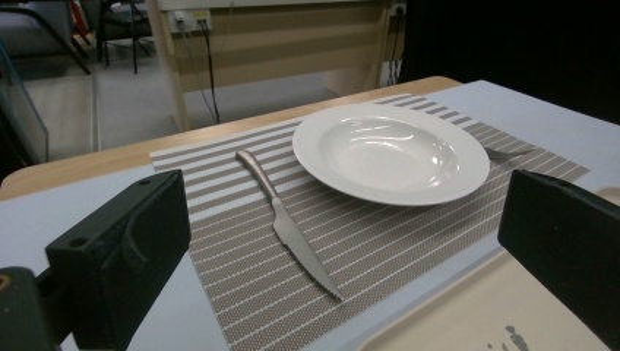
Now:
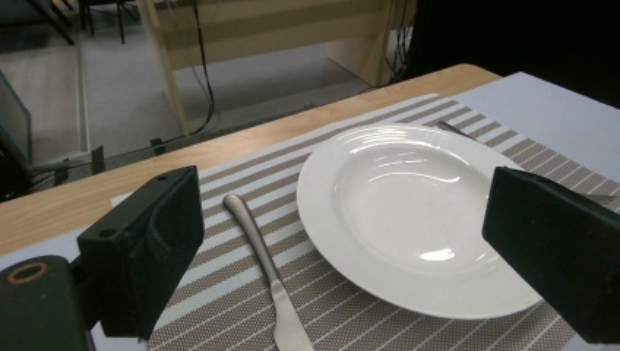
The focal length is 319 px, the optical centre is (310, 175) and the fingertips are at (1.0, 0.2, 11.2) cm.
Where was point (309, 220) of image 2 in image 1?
[302, 156]
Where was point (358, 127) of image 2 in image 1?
[339, 107]
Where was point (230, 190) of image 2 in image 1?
[240, 149]
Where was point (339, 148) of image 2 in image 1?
[324, 119]
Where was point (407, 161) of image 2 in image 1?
[377, 130]
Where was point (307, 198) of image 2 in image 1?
[300, 145]
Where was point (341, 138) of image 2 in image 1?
[325, 113]
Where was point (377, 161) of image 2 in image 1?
[354, 127]
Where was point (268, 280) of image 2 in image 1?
[270, 198]
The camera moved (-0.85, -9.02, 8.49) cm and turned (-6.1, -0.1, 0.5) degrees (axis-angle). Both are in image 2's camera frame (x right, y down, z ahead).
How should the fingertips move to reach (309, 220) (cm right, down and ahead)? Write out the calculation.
In image 1: (302, 156)
Lens distortion: small
With the camera's turn undone = (302, 156) rotated by (6.1, 0.1, -0.5) degrees = (302, 122)
Disparity in y = 122 - 220 = -98 px
Pixels from centre = 122 - 175 = -53 px
Depth = (focal length × move down - pixels from centre × move ahead) / disparity = (319 × (-9.02) - (-53) × 8.49) / (-98) = (-2877.38 - (-449.97)) / (-98) = -2427.41 / (-98) = 24.8 cm
Right of the camera = (x - centre x) × depth / focal length = (309 - 310) × 24.8 / 319 = -0.1 cm
Down from the camera = (y - centre y) × depth / focal length = (220 - 175) × 24.8 / 319 = 3.5 cm
Offset = (right, down, depth) - fingertips = (-0.1, 3.5, 24.8) - (1.0, 0.2, 11.2) = (-1.1, 3.3, 13.6) cm
Between the fingers? no
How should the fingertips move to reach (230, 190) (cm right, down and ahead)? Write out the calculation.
In image 1: (240, 149)
Lens distortion: small
With the camera's turn undone = (240, 149) rotated by (6.1, 0.1, -0.5) degrees = (239, 115)
Disparity in y = 115 - 190 = -75 px
Pixels from centre = 115 - 175 = -60 px
Depth = (focal length × move down - pixels from centre × move ahead) / disparity = (319 × (-9.02) - (-60) × 8.49) / (-75) = (-2877.38 - (-509.4)) / (-75) = -2367.98 / (-75) = 31.6 cm
Right of the camera = (x - centre x) × depth / focal length = (230 - 310) × 31.6 / 319 = -7.9 cm
Down from the camera = (y - centre y) × depth / focal length = (190 - 175) × 31.6 / 319 = 1.5 cm
Offset = (right, down, depth) - fingertips = (-7.9, 1.5, 31.6) - (1.0, 0.2, 11.2) = (-8.9, 1.3, 20.4) cm
Between the fingers? no
